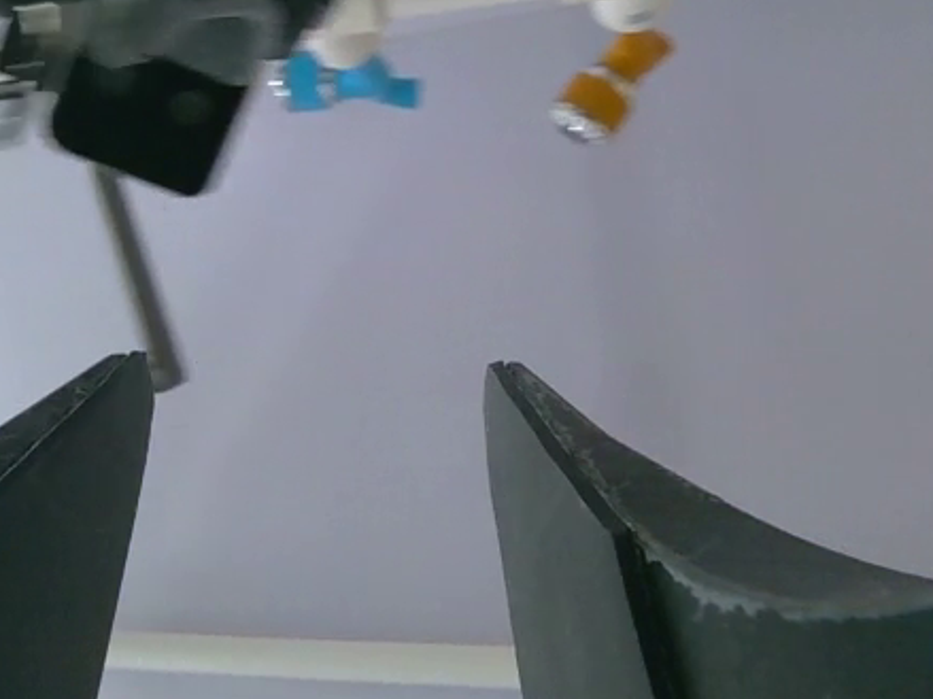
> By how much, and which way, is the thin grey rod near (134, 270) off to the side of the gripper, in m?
Left: 0.128 m.
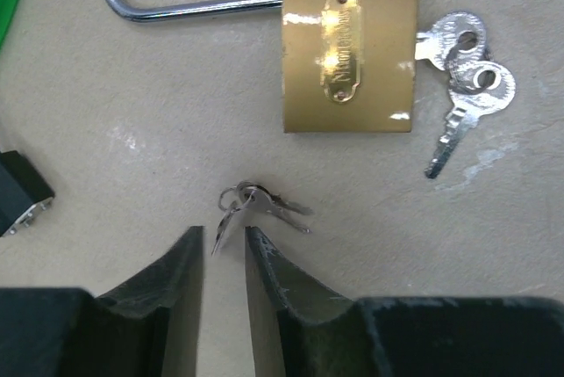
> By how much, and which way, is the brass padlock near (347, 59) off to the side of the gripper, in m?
Right: 0.043 m.
